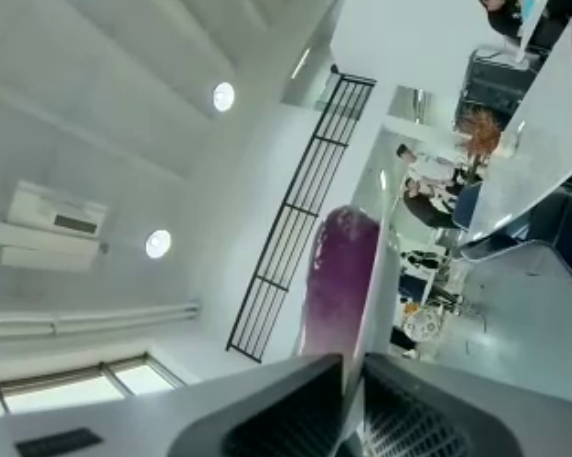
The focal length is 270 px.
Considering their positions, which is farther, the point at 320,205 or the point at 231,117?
the point at 231,117

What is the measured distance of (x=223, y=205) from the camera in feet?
19.761

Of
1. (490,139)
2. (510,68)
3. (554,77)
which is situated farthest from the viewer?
(510,68)

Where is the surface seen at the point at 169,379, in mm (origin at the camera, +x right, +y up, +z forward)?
(-2091, -2537, 4442)

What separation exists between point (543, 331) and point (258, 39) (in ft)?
25.729

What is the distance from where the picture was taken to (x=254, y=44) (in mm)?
6291

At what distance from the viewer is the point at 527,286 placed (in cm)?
171.6

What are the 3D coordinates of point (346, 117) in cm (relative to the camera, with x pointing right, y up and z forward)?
(117.1, 228.8, 533.5)

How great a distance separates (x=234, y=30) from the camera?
18.701 ft

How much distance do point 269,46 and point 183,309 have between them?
20.632 ft

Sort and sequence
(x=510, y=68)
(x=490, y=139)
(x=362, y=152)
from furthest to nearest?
(x=362, y=152) > (x=510, y=68) > (x=490, y=139)

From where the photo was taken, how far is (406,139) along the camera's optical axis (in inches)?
206.67

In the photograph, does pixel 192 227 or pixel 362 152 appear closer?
pixel 362 152

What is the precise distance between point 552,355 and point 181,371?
16.327 feet

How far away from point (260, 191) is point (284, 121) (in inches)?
62.71

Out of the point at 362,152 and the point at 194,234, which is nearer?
the point at 362,152

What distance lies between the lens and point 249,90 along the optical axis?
20.277 ft

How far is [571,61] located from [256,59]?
6971 millimetres

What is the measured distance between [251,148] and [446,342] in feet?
17.308

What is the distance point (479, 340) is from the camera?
2313 mm

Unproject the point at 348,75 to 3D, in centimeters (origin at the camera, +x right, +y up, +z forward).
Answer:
(123.4, 335.4, 545.5)

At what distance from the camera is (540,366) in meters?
1.142

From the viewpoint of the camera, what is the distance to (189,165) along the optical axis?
633.5 cm
